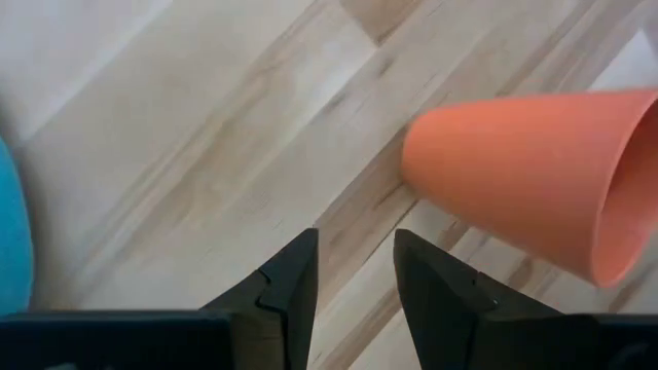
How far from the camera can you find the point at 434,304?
0.248 feet

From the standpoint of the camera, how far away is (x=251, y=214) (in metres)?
0.193

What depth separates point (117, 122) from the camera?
167 millimetres

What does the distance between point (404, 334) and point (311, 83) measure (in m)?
0.181

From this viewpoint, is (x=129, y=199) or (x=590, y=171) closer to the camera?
(x=590, y=171)

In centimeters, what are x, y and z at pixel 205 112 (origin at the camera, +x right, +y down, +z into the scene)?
(-6.8, -4.0, 17.8)

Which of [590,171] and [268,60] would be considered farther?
[268,60]

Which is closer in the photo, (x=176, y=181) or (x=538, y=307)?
(x=538, y=307)

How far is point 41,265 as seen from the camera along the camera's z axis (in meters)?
0.167

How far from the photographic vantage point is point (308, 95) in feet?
0.630

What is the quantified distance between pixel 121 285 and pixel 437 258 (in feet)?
0.569

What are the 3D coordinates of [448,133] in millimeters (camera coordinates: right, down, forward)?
(59, -27, 167)

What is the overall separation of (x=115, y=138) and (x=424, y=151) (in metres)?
0.161

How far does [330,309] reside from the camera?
21.6 centimetres

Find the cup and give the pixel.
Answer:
(524, 190)

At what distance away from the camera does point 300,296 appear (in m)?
0.071

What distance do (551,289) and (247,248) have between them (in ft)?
0.799

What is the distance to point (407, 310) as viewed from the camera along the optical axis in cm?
9.2
